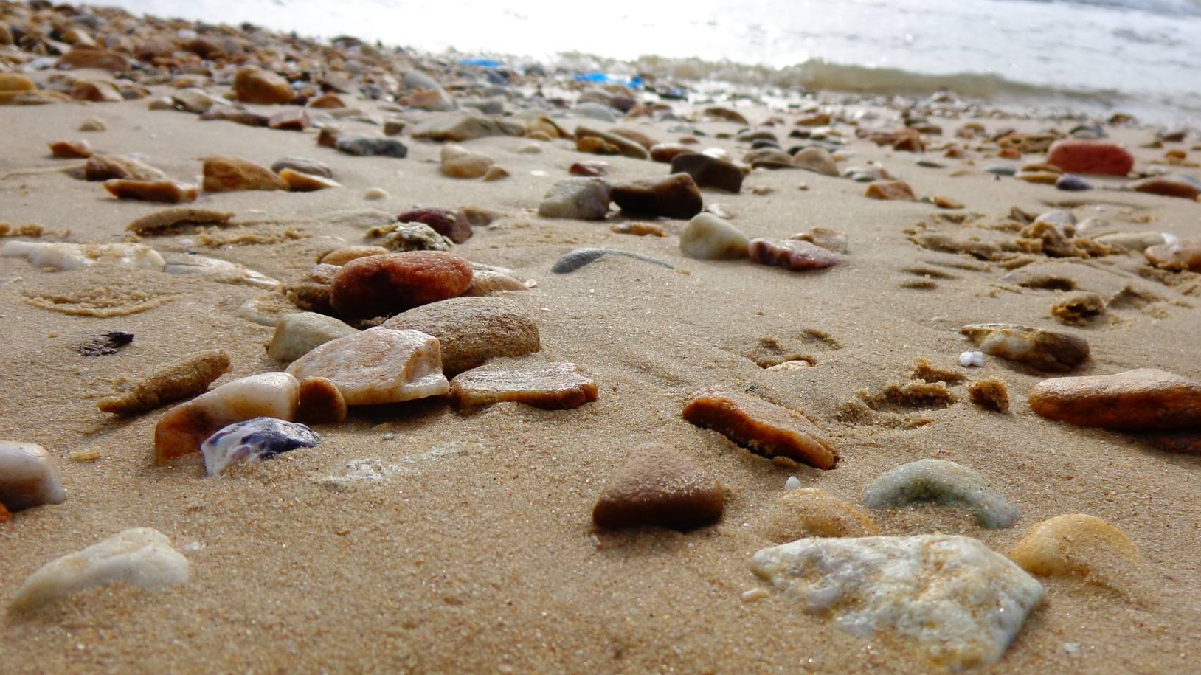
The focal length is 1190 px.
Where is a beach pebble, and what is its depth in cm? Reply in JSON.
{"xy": [910, 591], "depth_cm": 25.0}
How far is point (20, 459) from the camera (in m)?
0.281
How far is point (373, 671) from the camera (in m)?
0.230
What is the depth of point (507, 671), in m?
0.233
